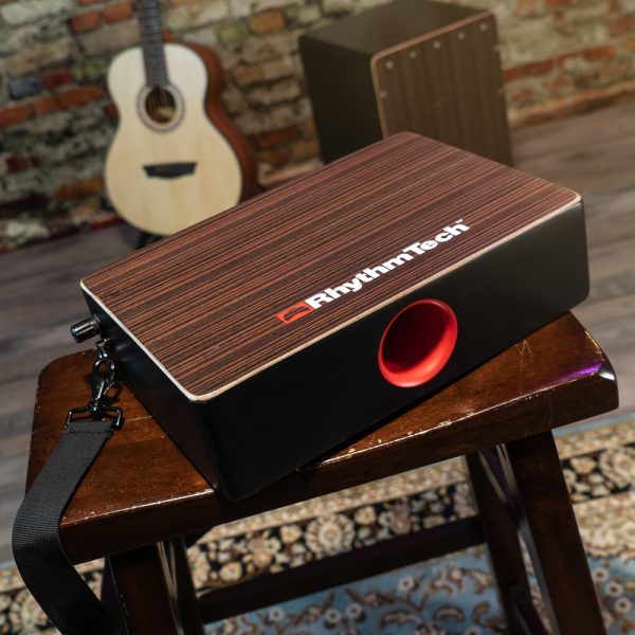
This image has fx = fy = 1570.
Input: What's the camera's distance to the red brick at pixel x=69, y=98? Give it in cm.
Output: roughly 399.0 cm
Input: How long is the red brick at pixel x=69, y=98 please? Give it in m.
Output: roughly 0.175 m
